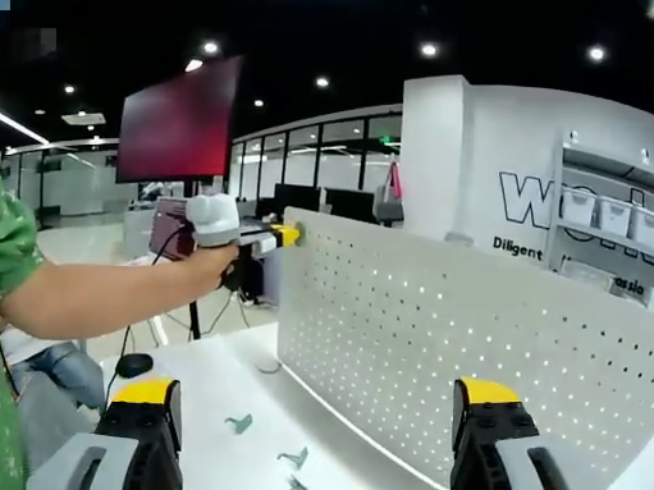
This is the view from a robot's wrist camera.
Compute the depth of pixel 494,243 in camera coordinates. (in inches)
89.0 in
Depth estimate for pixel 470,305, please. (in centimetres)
27.1 cm
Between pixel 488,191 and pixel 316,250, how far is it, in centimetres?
246.9 cm
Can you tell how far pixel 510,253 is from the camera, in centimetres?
214.3 cm
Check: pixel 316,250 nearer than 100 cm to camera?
yes
